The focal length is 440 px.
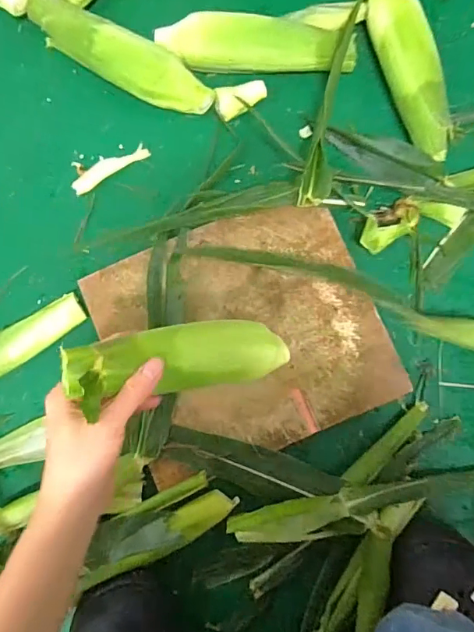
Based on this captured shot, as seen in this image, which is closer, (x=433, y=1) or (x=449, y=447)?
(x=449, y=447)

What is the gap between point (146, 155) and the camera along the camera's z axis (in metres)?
0.524

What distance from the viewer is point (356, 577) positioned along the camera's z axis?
461 mm

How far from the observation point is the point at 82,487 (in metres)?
0.301

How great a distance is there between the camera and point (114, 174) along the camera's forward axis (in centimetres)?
51.7

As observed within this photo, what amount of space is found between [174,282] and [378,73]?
1.139 feet

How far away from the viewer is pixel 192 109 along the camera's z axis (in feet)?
1.683

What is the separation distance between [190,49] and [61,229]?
0.834 ft

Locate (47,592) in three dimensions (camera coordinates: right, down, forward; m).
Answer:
(-0.128, 0.186, 0.292)

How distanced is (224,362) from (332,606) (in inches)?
11.65

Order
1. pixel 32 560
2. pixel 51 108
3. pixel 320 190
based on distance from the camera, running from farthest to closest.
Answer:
1. pixel 51 108
2. pixel 320 190
3. pixel 32 560

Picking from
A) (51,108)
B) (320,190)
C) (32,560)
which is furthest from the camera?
(51,108)

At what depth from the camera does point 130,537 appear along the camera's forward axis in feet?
1.459

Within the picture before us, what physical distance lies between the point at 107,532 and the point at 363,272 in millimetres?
390

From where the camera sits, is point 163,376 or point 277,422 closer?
point 163,376

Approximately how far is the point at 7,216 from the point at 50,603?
405 mm

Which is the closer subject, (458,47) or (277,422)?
(277,422)

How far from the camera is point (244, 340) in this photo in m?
0.413

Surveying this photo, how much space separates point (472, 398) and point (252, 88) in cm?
43.5

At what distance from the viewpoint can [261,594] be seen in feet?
1.546

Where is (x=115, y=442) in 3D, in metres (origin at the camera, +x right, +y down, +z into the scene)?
(-0.088, 0.092, 0.318)

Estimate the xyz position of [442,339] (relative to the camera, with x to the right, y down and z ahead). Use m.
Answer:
(0.231, 0.026, 0.509)

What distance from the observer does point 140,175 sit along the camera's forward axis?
0.518 meters
